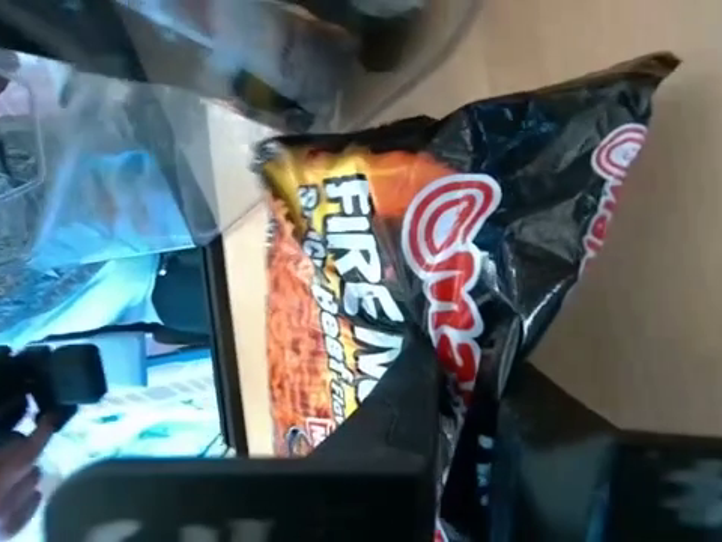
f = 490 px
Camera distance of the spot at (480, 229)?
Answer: 83 mm
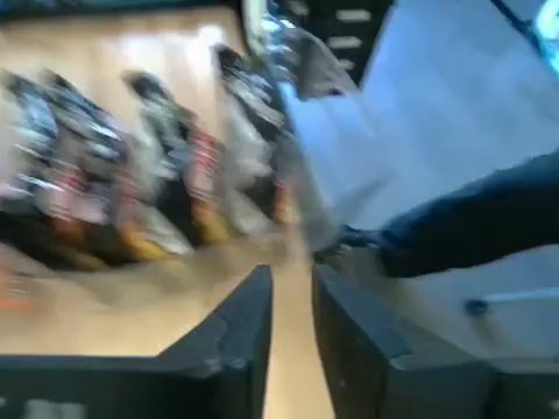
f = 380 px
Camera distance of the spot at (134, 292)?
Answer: 294 mm
